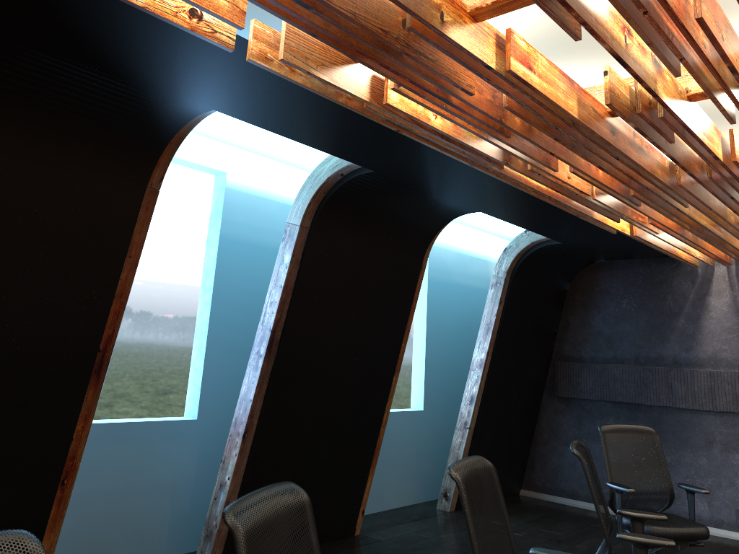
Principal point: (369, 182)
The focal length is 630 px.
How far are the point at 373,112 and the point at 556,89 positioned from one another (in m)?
0.96

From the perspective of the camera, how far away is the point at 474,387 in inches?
291

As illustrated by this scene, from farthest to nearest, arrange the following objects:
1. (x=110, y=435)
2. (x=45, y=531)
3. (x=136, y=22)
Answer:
(x=110, y=435)
(x=45, y=531)
(x=136, y=22)

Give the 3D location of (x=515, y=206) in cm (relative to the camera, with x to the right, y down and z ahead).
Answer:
(131, 22, 566)

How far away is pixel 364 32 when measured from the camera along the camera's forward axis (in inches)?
101

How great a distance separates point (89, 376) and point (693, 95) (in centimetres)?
390

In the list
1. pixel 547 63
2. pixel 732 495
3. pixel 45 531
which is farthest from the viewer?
pixel 732 495

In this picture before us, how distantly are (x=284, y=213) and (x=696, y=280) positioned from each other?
5000 mm

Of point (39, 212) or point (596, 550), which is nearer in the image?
point (39, 212)

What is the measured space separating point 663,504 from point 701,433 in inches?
96.3

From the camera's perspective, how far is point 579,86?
333 centimetres

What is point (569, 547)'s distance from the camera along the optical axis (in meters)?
6.09

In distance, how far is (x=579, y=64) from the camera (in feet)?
13.4

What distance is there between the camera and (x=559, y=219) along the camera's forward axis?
6062 millimetres

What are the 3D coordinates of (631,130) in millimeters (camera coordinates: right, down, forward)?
(1611, -319, 3886)

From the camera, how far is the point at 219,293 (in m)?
5.83

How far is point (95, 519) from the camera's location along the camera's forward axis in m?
4.74

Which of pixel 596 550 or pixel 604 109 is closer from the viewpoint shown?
pixel 604 109

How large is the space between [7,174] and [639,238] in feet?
17.8

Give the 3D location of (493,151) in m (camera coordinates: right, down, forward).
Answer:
(0.78, -0.19, 3.97)

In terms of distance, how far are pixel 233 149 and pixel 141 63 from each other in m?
2.98

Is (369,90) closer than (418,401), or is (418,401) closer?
(369,90)

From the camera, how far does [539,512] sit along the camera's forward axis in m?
7.46
